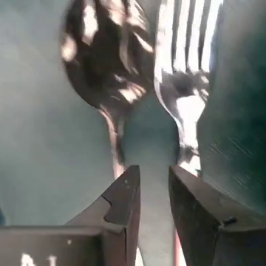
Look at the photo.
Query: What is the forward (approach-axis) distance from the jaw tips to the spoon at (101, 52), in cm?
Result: 1.6 cm
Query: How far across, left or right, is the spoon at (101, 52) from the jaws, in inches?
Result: 0.9 in to the left
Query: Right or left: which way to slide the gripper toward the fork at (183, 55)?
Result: right
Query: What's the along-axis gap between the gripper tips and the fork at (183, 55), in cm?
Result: 1.4 cm
